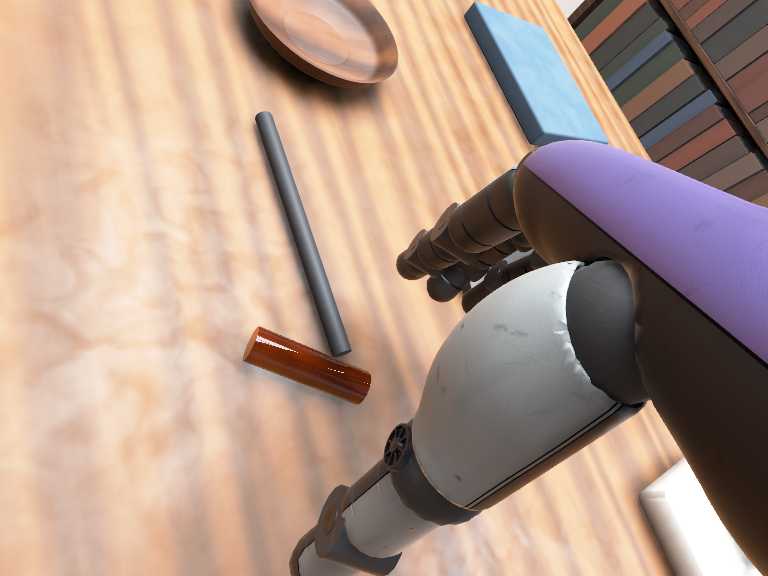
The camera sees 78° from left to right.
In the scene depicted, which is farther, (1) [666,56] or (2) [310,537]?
(1) [666,56]

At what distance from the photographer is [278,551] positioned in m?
0.29

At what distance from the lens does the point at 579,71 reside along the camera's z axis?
3.133 feet

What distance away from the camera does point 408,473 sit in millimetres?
160

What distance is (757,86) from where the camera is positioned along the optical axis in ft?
6.28

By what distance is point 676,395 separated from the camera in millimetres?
96

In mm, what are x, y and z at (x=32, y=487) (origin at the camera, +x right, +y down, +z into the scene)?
(-182, 103, 246)

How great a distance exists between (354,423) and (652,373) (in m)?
0.28

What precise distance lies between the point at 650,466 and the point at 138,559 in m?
0.51

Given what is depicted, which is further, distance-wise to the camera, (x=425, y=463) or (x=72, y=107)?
(x=72, y=107)

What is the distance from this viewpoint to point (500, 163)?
0.64 meters

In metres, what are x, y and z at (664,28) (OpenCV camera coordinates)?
(1.278, -1.182, 2.161)

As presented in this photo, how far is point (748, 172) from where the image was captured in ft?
6.45

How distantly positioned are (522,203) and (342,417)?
0.759 feet

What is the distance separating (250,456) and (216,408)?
0.04 meters

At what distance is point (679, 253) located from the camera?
0.11 metres

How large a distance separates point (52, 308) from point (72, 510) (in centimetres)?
11.6

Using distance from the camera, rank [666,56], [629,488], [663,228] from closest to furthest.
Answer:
[663,228] → [629,488] → [666,56]

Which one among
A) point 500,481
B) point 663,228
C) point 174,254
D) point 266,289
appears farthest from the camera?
point 266,289

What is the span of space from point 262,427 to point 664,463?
471mm

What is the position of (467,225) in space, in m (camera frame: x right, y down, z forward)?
(0.044, -0.033, 0.252)

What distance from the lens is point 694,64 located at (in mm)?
2187

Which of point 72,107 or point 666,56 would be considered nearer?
point 72,107
